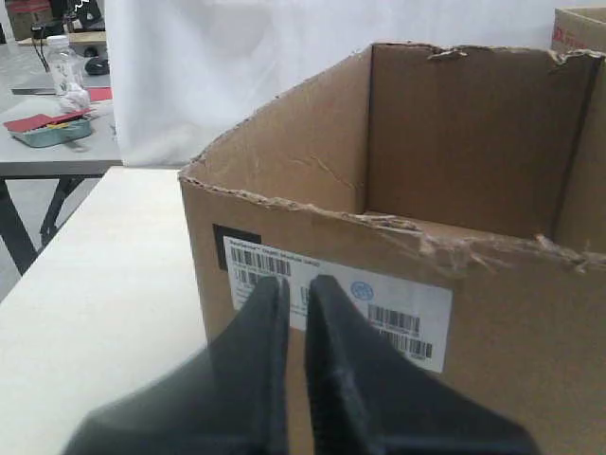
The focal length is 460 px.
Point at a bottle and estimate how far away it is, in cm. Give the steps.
Pixel: (63, 62)
Opposite edges: (52, 76), (81, 68)
Size in the image = sqrt((81 - 52)**2 + (76 - 68)**2) = 30 px
Real size ~ 6.2 cm
Distance = focal length * real size / size in the image = 460 * 6.2 / 30 = 95.1 cm
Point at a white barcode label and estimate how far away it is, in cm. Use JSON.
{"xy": [409, 312], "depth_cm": 18.1}
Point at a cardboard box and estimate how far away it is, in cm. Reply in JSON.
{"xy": [409, 172], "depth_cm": 48.8}
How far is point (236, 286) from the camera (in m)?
0.216
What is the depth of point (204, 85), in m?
0.645
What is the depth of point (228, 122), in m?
0.669
